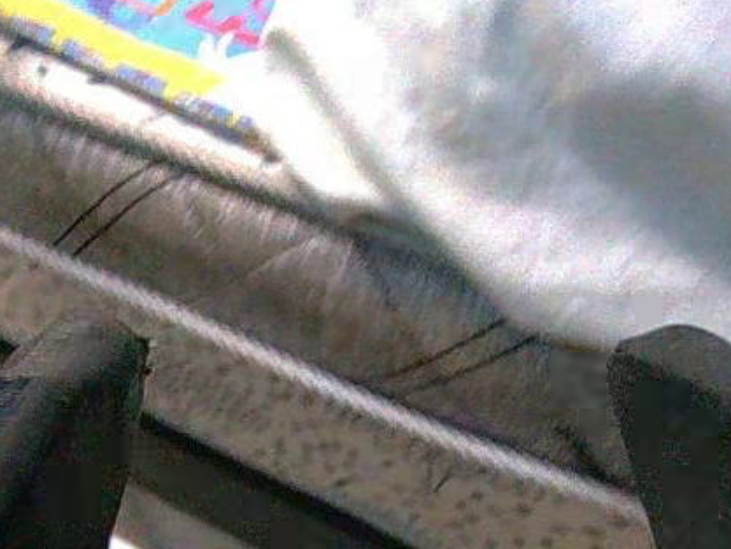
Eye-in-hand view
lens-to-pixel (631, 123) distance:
0.159 meters
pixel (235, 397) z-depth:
0.324 meters
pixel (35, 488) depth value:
0.063 meters
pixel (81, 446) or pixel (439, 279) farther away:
pixel (439, 279)
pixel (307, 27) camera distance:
0.206 meters
